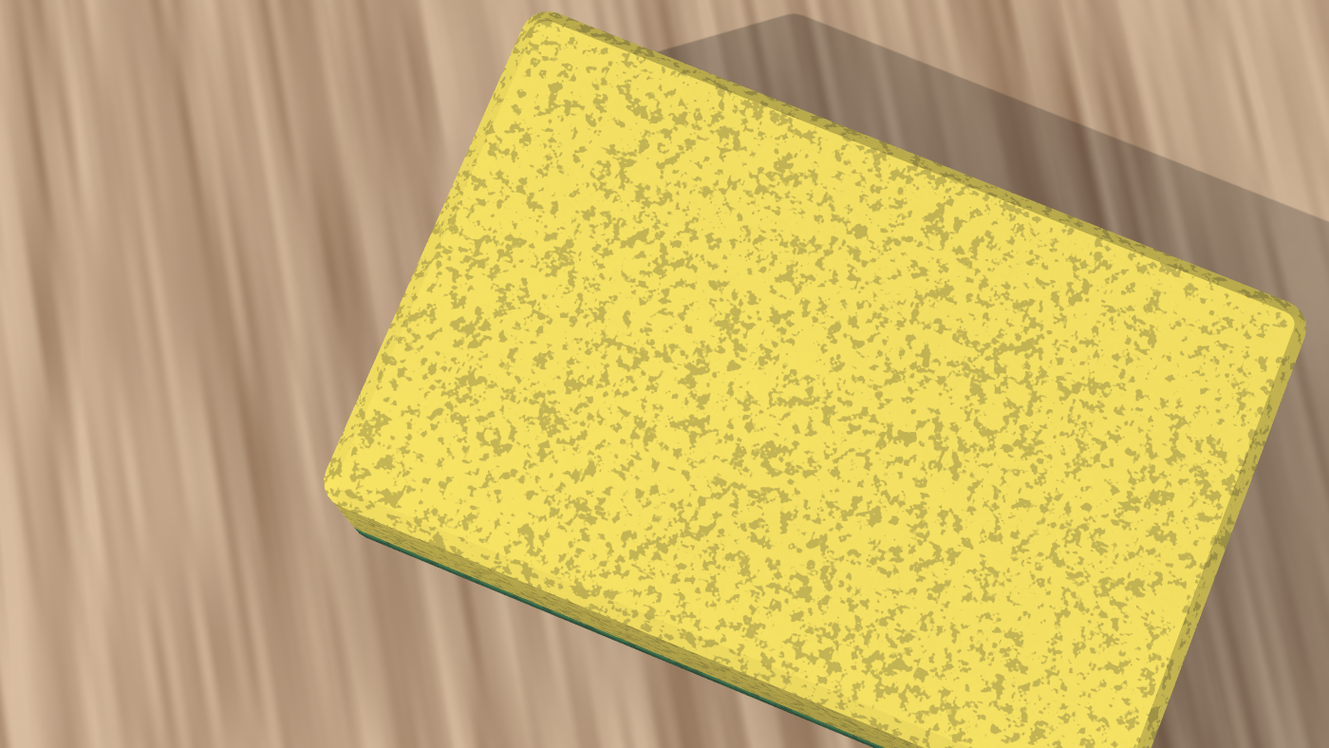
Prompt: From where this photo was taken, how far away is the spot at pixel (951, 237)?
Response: About 34.3 centimeters

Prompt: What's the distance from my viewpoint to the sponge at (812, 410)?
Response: About 33.8 centimeters

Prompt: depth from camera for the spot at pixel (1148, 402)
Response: About 33.9 centimeters

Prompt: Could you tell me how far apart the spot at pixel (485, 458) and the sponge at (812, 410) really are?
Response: About 4.2 centimeters

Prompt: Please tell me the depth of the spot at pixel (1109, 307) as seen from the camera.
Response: About 34.1 centimeters

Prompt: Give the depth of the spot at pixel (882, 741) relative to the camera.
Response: About 34.7 centimeters

